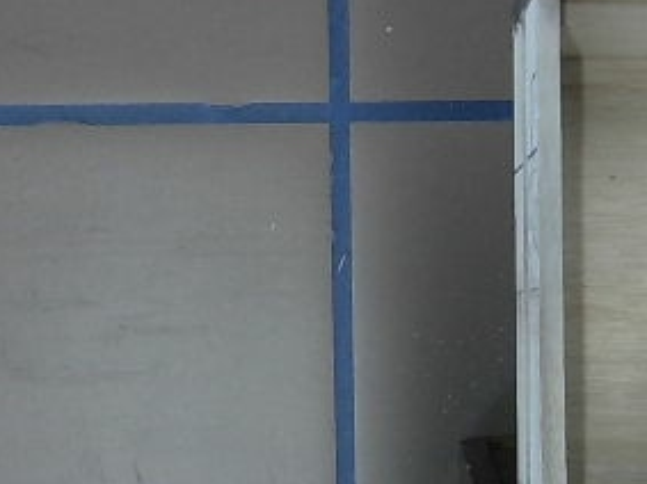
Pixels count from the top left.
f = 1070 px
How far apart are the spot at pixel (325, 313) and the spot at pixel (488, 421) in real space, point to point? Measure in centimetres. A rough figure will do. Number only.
10
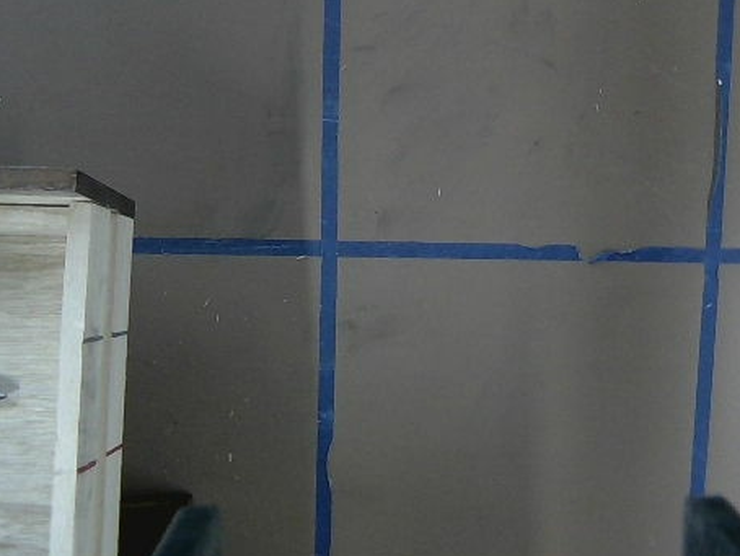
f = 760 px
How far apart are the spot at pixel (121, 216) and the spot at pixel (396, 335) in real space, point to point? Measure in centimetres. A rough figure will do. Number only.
19
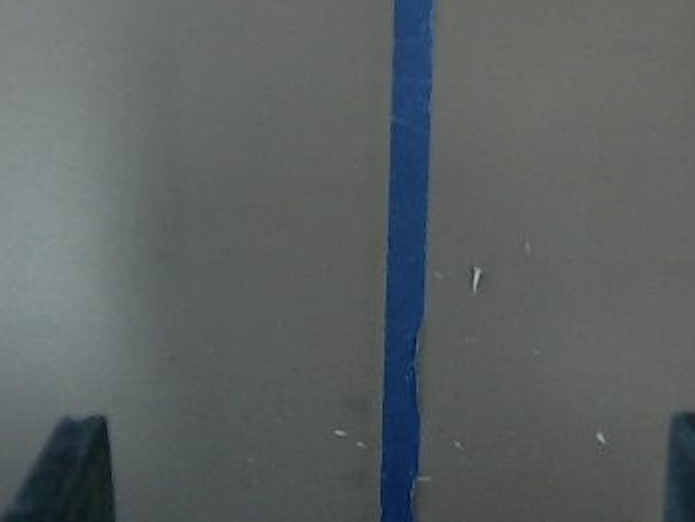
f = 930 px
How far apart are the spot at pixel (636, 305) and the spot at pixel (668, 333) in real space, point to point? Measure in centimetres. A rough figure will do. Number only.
1
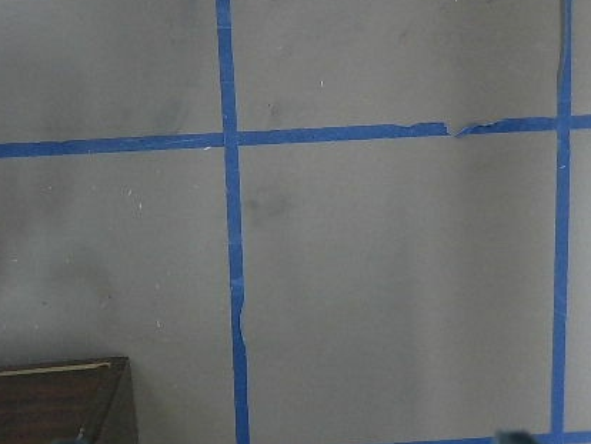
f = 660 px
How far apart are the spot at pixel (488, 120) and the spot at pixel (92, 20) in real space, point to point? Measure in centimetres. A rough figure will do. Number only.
29
